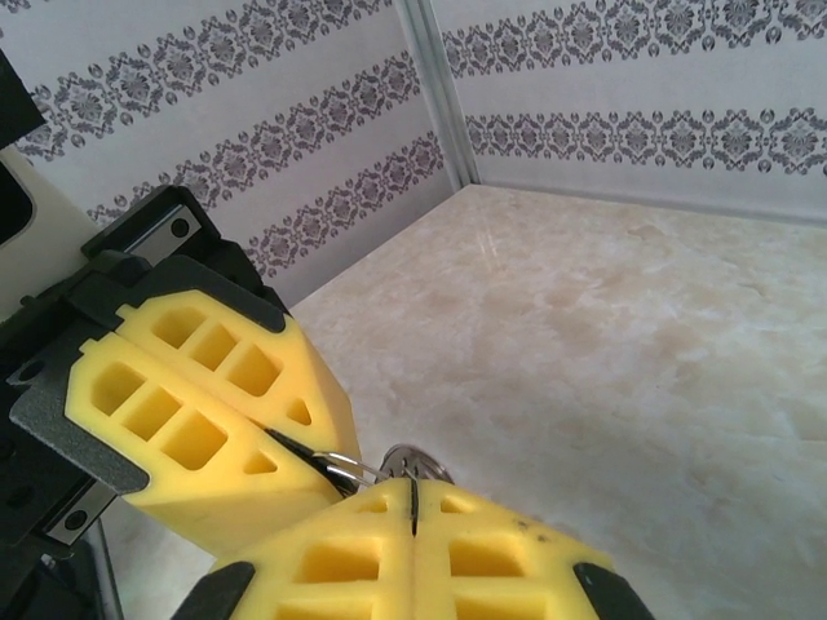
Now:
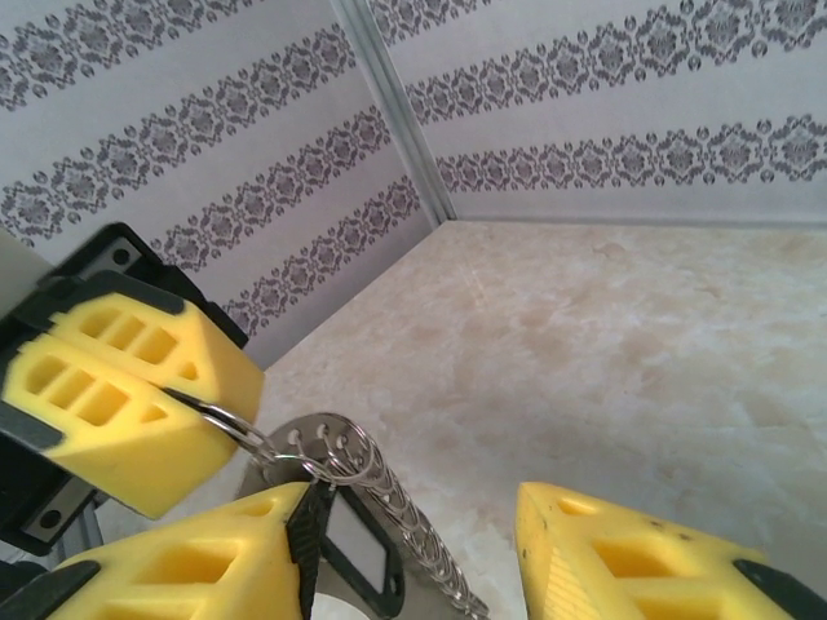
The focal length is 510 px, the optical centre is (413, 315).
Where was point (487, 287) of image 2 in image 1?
[511, 259]
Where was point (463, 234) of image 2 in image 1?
[487, 200]
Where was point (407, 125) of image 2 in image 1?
[440, 77]
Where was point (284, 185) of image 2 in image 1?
[305, 128]
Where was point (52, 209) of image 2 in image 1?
[54, 129]
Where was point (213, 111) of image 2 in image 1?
[235, 38]
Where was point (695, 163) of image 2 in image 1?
[752, 148]
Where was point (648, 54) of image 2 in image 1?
[721, 21]
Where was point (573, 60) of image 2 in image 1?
[634, 20]
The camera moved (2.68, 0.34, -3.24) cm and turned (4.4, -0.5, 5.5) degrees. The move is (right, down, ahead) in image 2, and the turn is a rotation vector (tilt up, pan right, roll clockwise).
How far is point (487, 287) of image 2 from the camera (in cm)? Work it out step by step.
Match in image 1: (511, 259)
Lens distortion: small
Without the rotation = (511, 259) rotated by (-4.4, 0.5, -5.5) degrees = (511, 289)
Disparity in x = 511 - 487 = 24 px
Pixels from centre = 511 - 413 = 98 px
Depth = (focal length × move right - pixels from centre × move ahead) / disparity = (510 × 2.68 - 98 × (-3.24)) / 24 = (1366.8 - (-317.52)) / 24 = 1684.32 / 24 = 70.2 cm
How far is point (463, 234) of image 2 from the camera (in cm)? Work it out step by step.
Match in image 1: (487, 200)
Lens distortion: small
Without the rotation = (487, 200) rotated by (-4.4, 0.5, -5.5) degrees = (481, 234)
Disparity in x = 481 - 463 = 18 px
Pixels from centre = 481 - 413 = 68 px
Depth = (focal length × move right - pixels from centre × move ahead) / disparity = (510 × 2.68 - 68 × (-3.24)) / 18 = (1366.8 - (-220.32)) / 18 = 1587.12 / 18 = 88.2 cm
